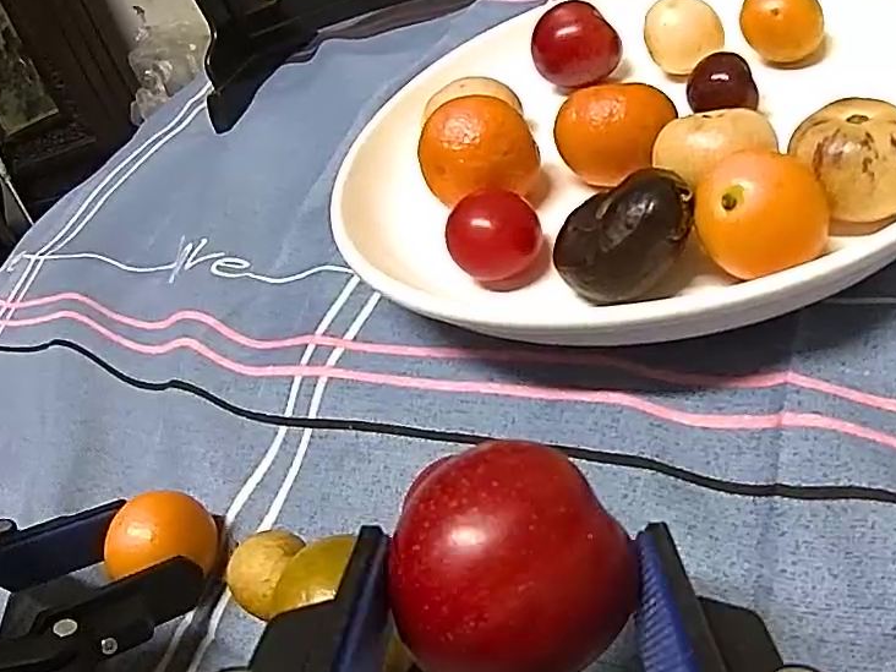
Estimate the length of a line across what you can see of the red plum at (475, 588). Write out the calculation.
Actual span ≈ 3.7 cm
Edges: (403, 638), (600, 503)
Apparent span = √((600 - 403)² + (638 - 503)²) = 239 px
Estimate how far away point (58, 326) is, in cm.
36.5
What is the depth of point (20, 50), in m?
1.301
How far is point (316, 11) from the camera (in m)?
0.508
